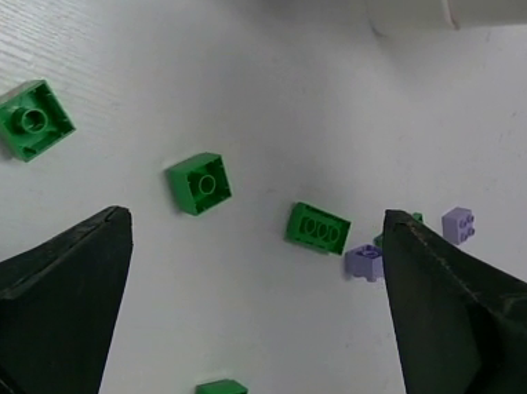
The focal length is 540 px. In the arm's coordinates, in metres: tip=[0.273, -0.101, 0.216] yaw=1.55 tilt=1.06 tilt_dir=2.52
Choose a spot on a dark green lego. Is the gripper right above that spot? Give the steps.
Dark green lego: at (28, 116)
Spot straight below the gripper: (4, 167)
Error right in the picture ≈ 0.008 m
Error up in the picture ≈ 0.027 m
Picture right, in the arm's axes = (cos(yaw), sin(yaw)) = (cos(1.55), sin(1.55)) = (0.021, 1.000)
Picture up, in the arm's axes = (-sin(yaw), cos(yaw)) = (-1.000, 0.021)
Move = error right × picture right + error up × picture up = 0.008 × (0.021, 1.000) + 0.027 × (-1.000, 0.021) = (-0.027, 0.009) m
New position = tip + move = (0.273, -0.101) + (-0.027, 0.009) = (0.246, -0.092) m
Distance to move = √((-0.027)² + 0.009²) = 0.028 m
Lined up (within 0.02 m)? 0.028 ≥ 0.02, so no
